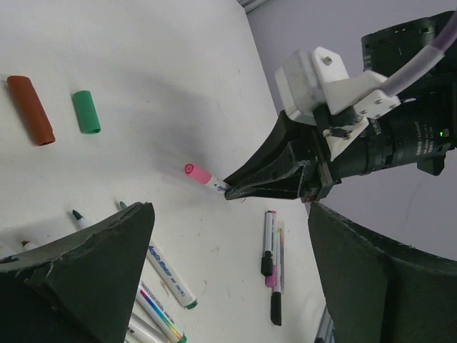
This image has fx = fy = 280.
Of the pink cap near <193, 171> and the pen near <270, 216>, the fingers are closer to the pink cap.
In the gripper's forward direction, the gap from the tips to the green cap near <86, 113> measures 79 mm.
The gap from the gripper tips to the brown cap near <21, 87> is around 143 mm.
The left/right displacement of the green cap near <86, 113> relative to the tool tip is 104 mm to the left.
